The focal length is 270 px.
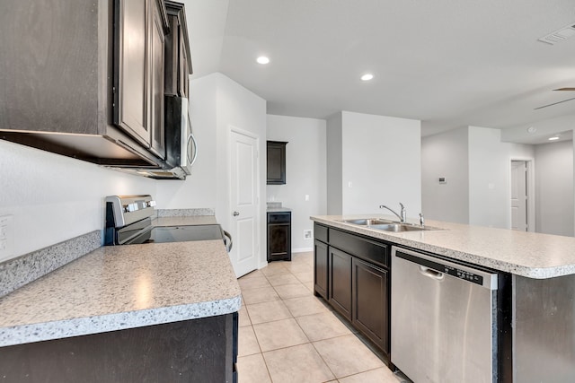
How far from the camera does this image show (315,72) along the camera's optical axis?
3291 millimetres

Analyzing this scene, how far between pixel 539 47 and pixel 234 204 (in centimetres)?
373

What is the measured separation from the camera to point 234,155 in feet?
11.6

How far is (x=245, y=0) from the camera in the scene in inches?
80.0

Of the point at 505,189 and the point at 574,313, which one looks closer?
the point at 574,313

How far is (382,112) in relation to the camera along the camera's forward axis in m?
4.96

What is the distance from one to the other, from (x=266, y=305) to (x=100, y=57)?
263 centimetres

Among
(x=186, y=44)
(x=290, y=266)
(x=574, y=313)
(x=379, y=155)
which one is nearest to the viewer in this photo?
(x=574, y=313)

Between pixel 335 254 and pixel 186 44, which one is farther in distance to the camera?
pixel 335 254

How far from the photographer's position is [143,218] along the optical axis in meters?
1.92

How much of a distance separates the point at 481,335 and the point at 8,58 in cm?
183

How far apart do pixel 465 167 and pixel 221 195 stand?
216 inches

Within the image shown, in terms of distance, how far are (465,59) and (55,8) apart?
11.8 feet

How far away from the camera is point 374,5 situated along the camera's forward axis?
209cm

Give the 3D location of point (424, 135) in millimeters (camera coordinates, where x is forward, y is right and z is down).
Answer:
(6906, 3563, -1448)

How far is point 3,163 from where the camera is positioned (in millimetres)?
738

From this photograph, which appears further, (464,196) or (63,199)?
(464,196)

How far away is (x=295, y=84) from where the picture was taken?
3674 mm

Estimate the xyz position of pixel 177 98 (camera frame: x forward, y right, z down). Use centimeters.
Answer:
(129, -54, -46)

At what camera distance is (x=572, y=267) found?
1061 mm

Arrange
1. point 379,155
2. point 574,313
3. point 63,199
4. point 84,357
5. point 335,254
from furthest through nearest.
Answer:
point 379,155 → point 335,254 → point 574,313 → point 63,199 → point 84,357

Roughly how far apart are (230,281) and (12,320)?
1.59ft

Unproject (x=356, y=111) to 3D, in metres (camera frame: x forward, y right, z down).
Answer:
(4.89, 1.27, -1.47)
